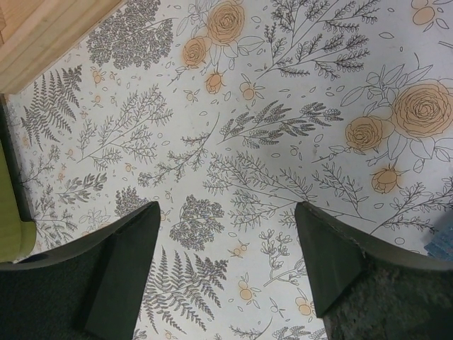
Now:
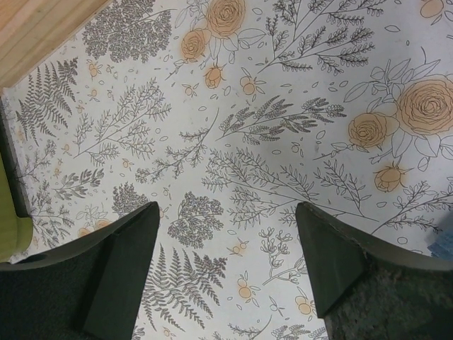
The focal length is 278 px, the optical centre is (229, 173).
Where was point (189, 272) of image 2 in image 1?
[190, 274]
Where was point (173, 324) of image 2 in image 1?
[174, 327]
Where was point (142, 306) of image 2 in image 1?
[144, 309]
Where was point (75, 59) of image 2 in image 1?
[79, 67]
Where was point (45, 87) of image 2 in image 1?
[50, 94]
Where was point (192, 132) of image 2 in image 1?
[194, 136]
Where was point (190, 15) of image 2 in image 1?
[191, 24]
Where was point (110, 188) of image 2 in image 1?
[113, 192]
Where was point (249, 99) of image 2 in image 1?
[249, 104]
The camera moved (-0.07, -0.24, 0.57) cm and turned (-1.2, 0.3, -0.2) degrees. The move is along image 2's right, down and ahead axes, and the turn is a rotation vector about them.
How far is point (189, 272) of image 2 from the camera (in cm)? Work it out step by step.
Match in image 1: (190, 274)
Lens distortion: small
Without the rotation = (190, 274) rotated by (1.2, -0.3, 0.2) degrees = (188, 267)
Shift in y = 267 - 272 = -5 px, too small to triangulate
Depth ≈ 29.8 cm
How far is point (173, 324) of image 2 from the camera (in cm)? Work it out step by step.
Match in image 1: (174, 327)
Lens distortion: small
Without the rotation = (174, 327) rotated by (1.2, -0.3, 0.2) degrees = (173, 319)
Shift in y = 319 - 324 = -5 px, too small to triangulate
Depth ≈ 31.6 cm
